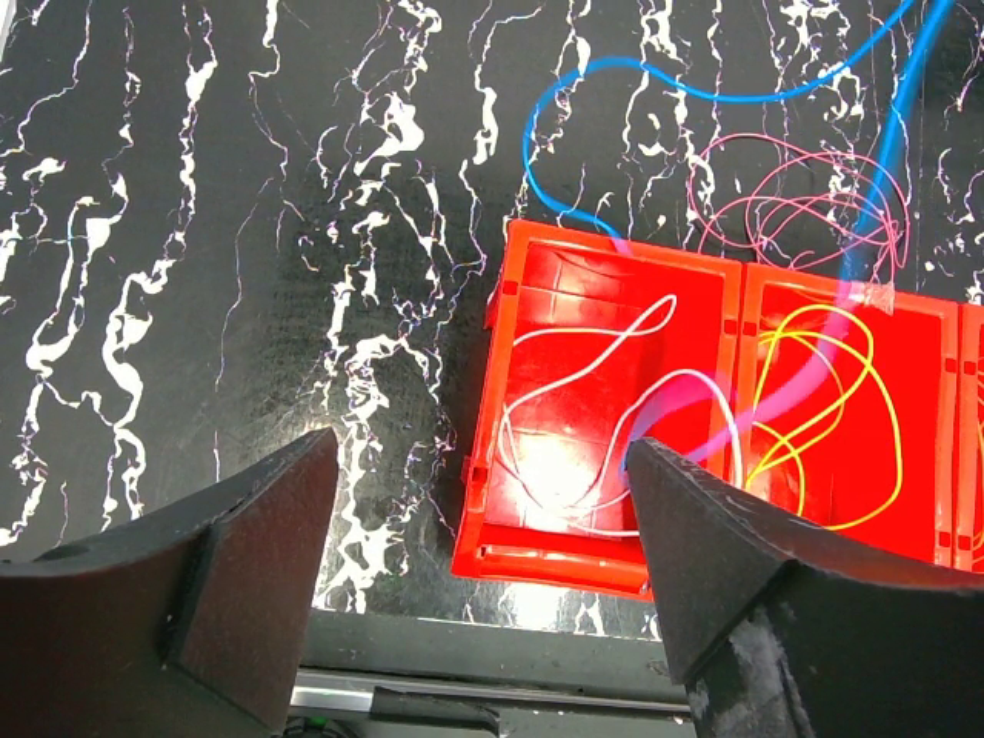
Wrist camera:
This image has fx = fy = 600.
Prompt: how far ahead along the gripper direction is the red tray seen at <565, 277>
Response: Still 175 millimeters.

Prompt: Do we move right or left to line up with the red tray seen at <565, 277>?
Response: Confirmed: right.

